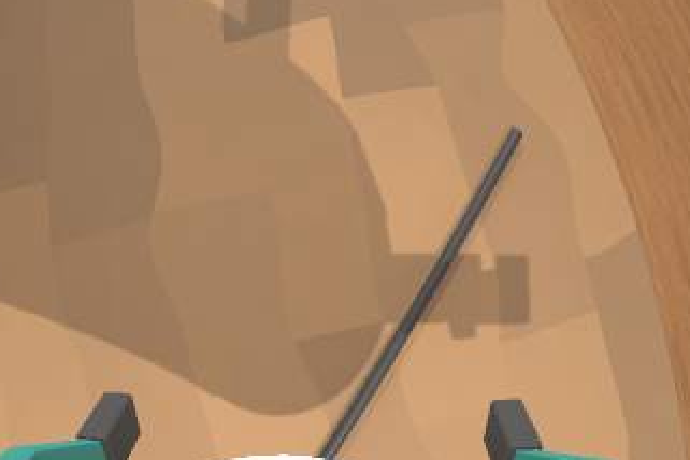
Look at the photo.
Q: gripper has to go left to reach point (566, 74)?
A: Nope
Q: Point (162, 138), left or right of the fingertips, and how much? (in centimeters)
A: Should be 6.4 centimeters to the left.
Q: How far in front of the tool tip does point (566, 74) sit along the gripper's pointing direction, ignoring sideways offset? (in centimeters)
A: 11.3 centimeters or so.
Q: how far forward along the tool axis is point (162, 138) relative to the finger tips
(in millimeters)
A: Point (162, 138) is 89 millimeters ahead.
